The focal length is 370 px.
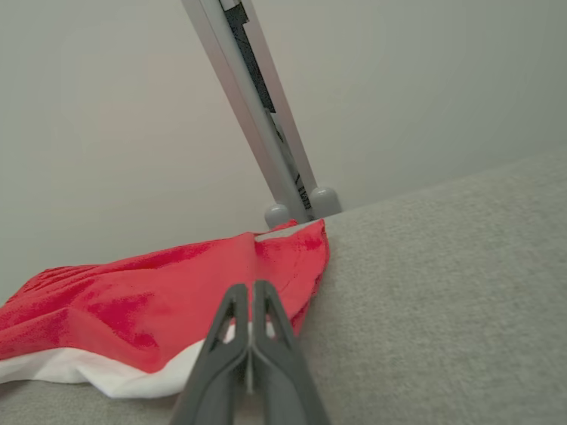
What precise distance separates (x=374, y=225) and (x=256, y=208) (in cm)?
19.7

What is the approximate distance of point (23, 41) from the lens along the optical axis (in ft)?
1.118

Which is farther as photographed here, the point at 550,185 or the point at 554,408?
the point at 550,185

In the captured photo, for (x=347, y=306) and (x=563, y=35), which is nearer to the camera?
(x=347, y=306)

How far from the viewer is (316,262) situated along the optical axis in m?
0.197

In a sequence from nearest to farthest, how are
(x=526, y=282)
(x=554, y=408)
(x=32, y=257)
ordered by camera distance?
1. (x=554, y=408)
2. (x=526, y=282)
3. (x=32, y=257)

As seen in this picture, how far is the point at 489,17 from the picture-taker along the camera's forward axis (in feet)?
0.987

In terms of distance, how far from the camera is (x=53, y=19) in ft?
1.077

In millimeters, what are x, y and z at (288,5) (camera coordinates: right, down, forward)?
(3, -168, 310)

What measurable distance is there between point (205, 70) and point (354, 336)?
10.80 inches

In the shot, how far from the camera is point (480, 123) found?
0.340 metres

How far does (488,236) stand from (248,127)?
0.778 ft

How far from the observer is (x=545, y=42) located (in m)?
0.306

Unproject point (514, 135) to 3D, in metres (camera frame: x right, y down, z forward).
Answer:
(0.197, -0.066, 0.342)

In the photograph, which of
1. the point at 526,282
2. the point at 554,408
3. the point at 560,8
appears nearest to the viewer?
the point at 554,408

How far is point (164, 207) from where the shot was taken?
42.2 centimetres

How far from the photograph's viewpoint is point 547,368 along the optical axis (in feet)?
0.419

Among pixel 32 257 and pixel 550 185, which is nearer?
pixel 550 185

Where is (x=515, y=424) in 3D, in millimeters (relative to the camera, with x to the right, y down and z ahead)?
(71, 65, 117)

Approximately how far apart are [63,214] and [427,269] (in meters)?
0.439

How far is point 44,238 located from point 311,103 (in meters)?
0.398

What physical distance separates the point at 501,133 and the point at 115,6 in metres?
0.355

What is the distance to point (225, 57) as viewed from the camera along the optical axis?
333 millimetres
